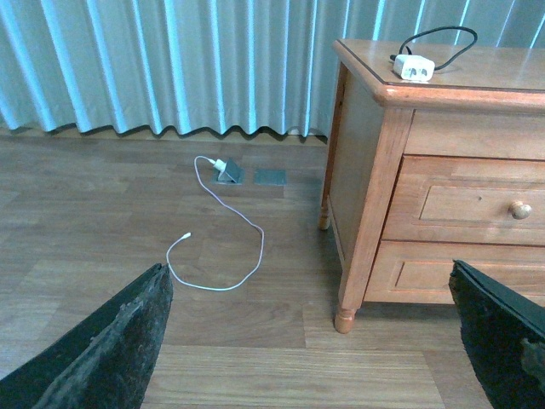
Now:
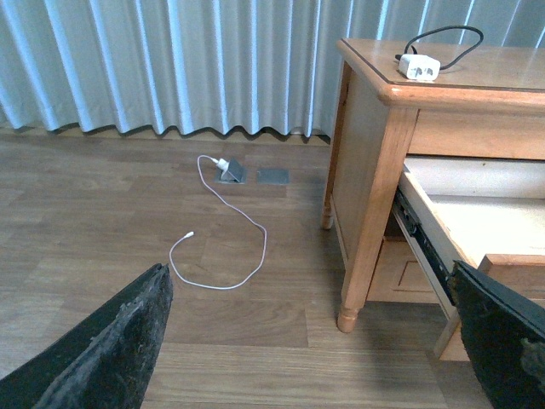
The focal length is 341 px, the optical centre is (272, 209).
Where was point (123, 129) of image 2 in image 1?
[120, 130]
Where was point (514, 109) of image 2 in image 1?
[509, 109]
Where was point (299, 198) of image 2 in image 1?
[296, 199]
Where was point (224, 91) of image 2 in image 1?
[221, 92]
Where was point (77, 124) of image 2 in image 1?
[74, 125]
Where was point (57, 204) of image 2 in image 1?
[54, 206]
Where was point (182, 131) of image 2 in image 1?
[180, 131]
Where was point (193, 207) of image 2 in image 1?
[190, 208]
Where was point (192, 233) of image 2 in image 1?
[189, 234]
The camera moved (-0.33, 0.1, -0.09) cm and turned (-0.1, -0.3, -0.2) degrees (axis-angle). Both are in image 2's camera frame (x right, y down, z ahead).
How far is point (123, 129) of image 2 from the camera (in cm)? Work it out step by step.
In image 1: (120, 130)
Lens distortion: small
Without the rotation = (120, 130) rotated by (0.1, 0.3, 0.2) degrees = (122, 129)
Parallax in x = 122 - 123 = -1 px, too small to triangulate
Depth ≈ 154.9 cm
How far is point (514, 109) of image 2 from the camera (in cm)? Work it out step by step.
In image 1: (509, 109)
Lens distortion: small
Without the rotation = (509, 109) rotated by (0.1, 0.3, 0.2) degrees = (512, 109)
Parallax in x = 512 - 514 = -2 px, too small to triangulate
Depth ≈ 41.9 cm
